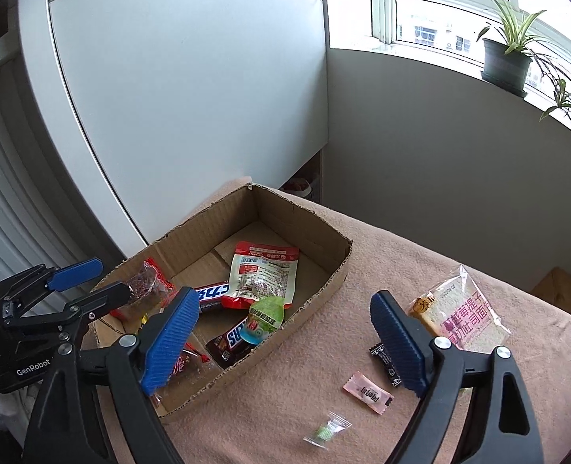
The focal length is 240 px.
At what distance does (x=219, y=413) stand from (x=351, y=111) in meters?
0.74

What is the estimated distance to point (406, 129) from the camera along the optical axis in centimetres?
56.7

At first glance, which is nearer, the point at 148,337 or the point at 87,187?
the point at 148,337

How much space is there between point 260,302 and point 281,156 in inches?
16.74

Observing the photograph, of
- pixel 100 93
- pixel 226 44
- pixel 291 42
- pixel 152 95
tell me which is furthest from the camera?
pixel 291 42

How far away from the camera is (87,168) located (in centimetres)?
20.7

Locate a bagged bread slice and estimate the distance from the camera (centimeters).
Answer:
(461, 315), 18.3 centimeters

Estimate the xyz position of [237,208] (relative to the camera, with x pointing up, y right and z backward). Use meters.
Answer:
(0.030, -0.063, -0.312)

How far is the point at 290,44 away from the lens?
416 millimetres

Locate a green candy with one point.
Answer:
(327,430)

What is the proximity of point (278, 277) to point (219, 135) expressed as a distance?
26.5 cm

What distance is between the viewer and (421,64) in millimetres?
424

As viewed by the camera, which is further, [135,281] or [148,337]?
[135,281]

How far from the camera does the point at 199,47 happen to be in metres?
0.26

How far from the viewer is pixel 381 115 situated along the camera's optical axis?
1.916ft

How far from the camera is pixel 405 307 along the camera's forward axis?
23.8 centimetres

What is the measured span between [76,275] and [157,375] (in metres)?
0.17

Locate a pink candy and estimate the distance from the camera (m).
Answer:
(368, 392), 0.182 m

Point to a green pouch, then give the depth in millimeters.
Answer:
(264, 319), 201 millimeters

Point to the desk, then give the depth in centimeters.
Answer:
(281, 410), 17.8 centimeters

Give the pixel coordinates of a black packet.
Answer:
(380,355)

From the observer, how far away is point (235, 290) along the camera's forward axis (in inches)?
9.63

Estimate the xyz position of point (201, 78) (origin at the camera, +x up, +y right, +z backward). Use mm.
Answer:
(230, -126, -297)
